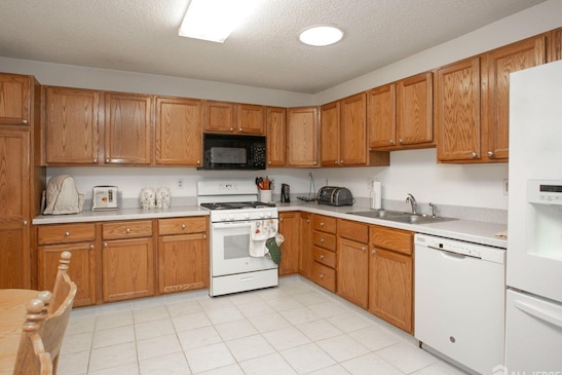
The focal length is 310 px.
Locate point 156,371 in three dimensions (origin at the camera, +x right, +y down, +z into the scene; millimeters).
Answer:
(-823, 1211, 2087)

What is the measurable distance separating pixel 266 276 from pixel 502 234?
2327 millimetres

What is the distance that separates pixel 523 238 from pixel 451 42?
1857 millimetres

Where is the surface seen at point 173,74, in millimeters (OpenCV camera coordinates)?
(-1275, -1335, 3617)

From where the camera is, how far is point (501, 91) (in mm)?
2099

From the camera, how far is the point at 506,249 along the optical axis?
1840 millimetres

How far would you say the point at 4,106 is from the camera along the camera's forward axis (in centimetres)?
252

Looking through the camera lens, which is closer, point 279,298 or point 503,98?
point 503,98

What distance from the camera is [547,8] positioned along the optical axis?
2.12 m

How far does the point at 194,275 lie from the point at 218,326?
72cm

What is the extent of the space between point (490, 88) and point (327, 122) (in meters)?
1.91

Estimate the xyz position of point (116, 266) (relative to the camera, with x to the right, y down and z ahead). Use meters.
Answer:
(-1.56, 0.75, 2.96)

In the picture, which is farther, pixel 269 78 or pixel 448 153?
pixel 269 78

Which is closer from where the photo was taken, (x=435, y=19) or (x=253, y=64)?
(x=435, y=19)

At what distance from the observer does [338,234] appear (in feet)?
10.5

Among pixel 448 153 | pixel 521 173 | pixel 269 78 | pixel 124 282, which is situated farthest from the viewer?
pixel 269 78

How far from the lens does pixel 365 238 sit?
285 centimetres

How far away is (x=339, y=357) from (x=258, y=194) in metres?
2.31

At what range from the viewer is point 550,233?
1624mm

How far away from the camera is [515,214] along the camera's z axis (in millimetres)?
1695

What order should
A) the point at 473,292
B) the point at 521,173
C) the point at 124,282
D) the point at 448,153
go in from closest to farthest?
the point at 521,173 → the point at 473,292 → the point at 448,153 → the point at 124,282

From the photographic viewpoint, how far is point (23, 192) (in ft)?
8.54

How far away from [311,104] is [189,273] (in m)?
2.92
